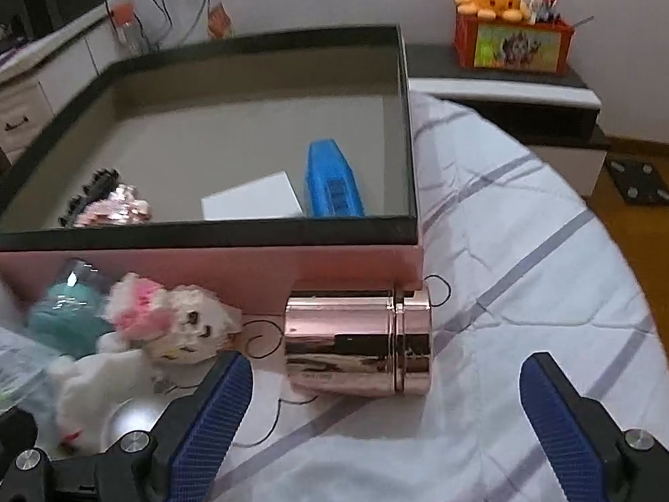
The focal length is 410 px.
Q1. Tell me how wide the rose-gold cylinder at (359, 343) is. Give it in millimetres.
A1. 51 mm.

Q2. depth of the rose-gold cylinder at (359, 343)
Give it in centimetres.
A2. 13.9 cm.

